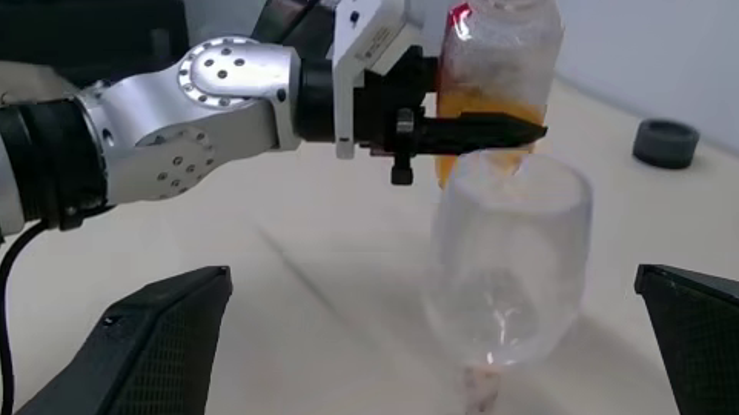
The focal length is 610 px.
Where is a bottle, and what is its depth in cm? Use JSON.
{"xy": [501, 42], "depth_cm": 30.2}
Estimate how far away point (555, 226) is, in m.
0.21
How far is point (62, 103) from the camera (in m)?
0.31
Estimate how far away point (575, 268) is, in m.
0.23
